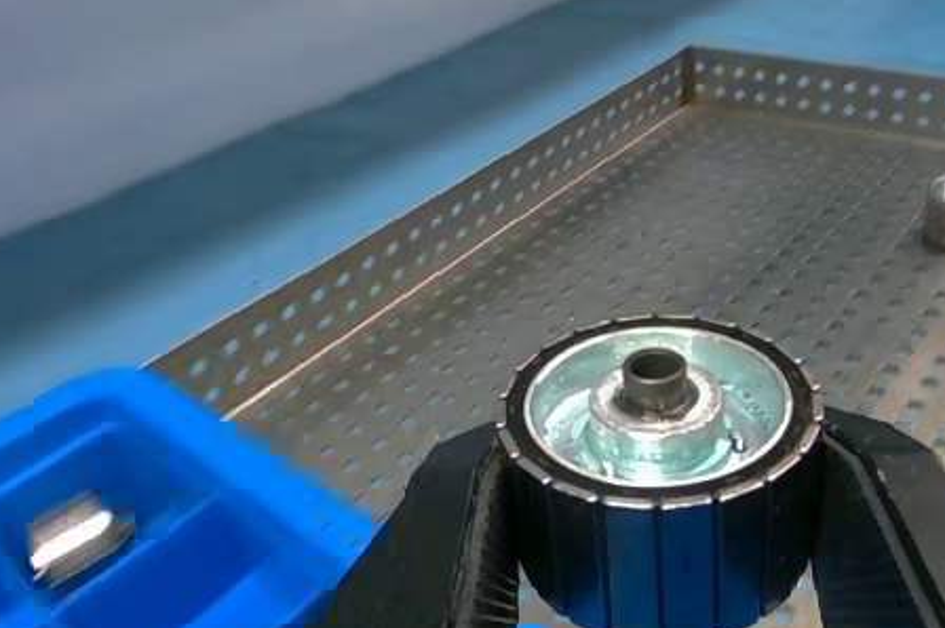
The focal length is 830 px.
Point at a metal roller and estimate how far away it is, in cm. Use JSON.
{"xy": [661, 435], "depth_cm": 8.4}
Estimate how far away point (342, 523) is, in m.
0.209
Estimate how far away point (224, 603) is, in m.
0.247
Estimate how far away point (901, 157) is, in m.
0.453
